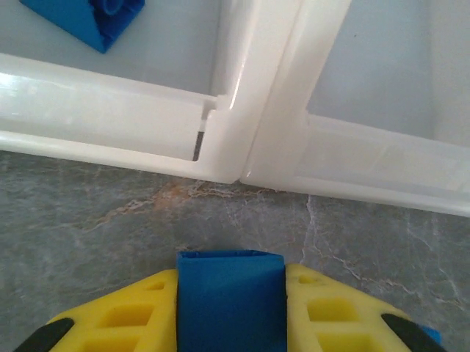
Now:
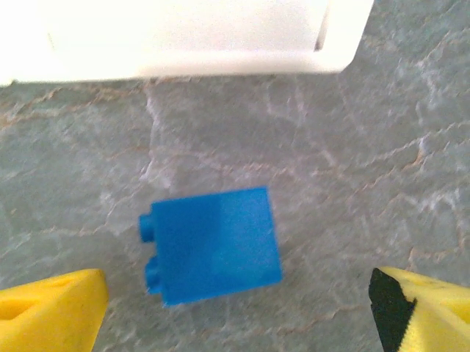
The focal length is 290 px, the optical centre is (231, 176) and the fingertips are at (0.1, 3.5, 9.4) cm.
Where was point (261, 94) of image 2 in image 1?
[403, 213]
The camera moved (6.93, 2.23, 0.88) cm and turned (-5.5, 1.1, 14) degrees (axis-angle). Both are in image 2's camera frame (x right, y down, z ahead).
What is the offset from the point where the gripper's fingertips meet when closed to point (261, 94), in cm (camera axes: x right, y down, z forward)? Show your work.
Same point in image 1: (403, 213)
Lens distortion: small
With the camera's turn undone = (403, 213) rotated by (5.5, -1.1, -14) degrees = (396, 144)
Shift in x = 396 - 261 = 135 px
Pixels from centre = 396 - 231 = 165 px
Depth = (focal length × move right - pixels from centre × move ahead) / shift = (290 × 6.93 - 165 × 0.88) / 135 = (2009.7 - 145.2) / 135 = 1864.5 / 135 = 13.8 cm
Right of the camera = (x - centre x) × depth / focal length = (261 - 231) × 13.8 / 290 = 1.4 cm
Down from the camera = (y - centre y) × depth / focal length = (94 - 176) × 13.8 / 290 = -3.9 cm
From the fingertips = (right, down, depth) - fingertips = (1.4, -3.9, 13.8) - (0.1, 3.5, 9.4) = (1.3, -7.4, 4.4) cm
Would the fingertips close on that exact spot? no
